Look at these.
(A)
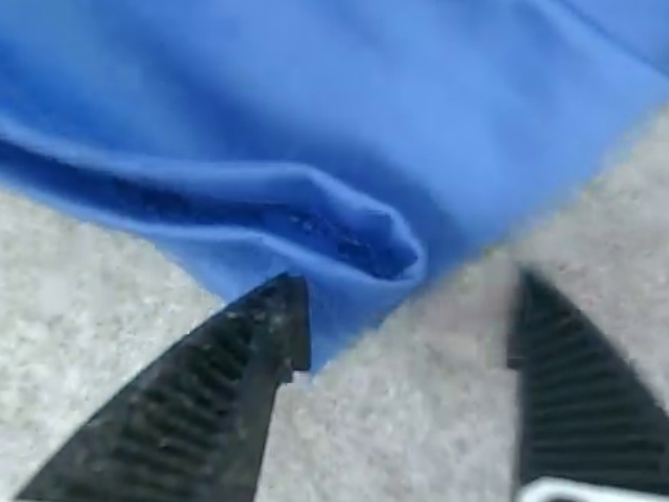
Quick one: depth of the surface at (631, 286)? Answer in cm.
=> 13.9
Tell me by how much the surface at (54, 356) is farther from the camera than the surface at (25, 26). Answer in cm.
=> 3.2
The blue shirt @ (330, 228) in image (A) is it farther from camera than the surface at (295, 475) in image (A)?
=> No.
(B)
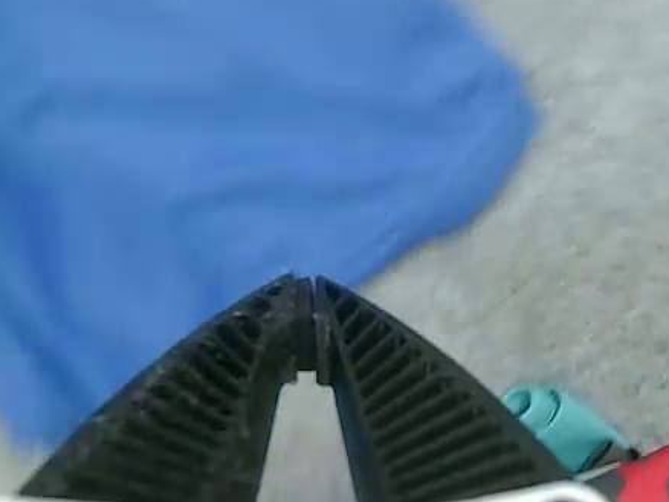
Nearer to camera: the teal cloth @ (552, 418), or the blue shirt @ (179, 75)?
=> blue shirt
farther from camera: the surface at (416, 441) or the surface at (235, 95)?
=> surface at (235, 95)
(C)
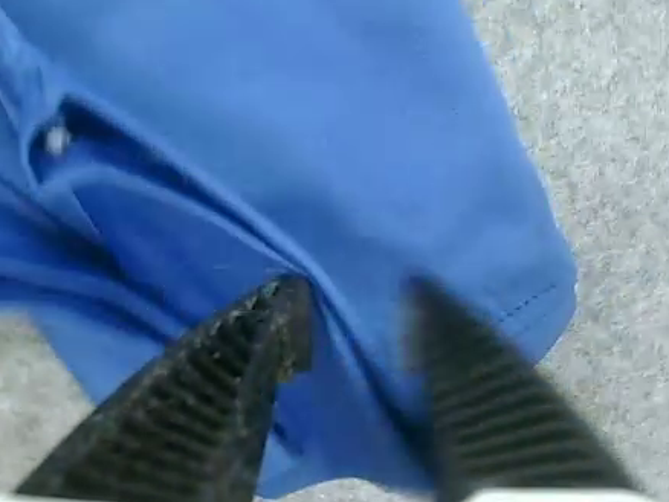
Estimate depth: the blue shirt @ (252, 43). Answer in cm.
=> 18.0
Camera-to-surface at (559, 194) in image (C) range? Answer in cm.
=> 22.7
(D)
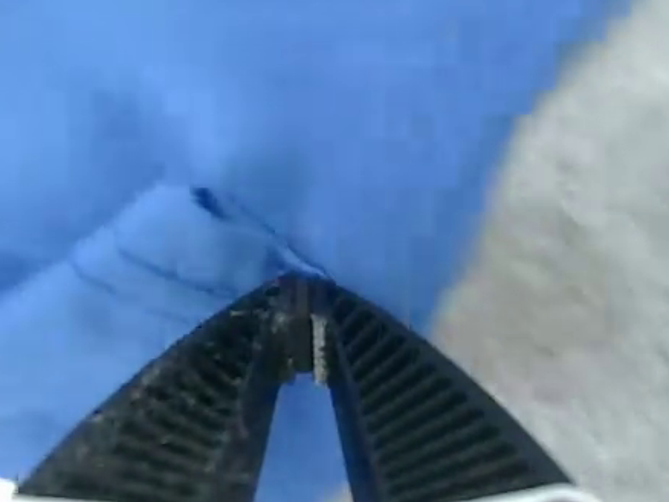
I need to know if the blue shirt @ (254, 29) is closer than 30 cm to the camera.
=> Yes.
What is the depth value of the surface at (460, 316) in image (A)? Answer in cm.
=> 14.3
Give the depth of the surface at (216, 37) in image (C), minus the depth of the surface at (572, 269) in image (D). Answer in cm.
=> 4.6
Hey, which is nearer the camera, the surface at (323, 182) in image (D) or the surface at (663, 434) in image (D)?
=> surface at (323, 182) in image (D)
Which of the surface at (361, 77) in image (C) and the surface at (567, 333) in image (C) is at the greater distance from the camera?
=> surface at (567, 333) in image (C)
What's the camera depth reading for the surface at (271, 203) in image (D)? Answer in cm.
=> 12.7
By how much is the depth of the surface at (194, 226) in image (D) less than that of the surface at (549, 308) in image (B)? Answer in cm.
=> 14.0
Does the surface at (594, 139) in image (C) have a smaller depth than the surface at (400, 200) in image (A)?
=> No.
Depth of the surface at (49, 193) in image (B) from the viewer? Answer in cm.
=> 22.4
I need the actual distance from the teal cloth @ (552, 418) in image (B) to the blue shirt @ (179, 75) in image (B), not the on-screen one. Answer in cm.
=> 18.3
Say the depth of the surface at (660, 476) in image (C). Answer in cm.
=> 27.1
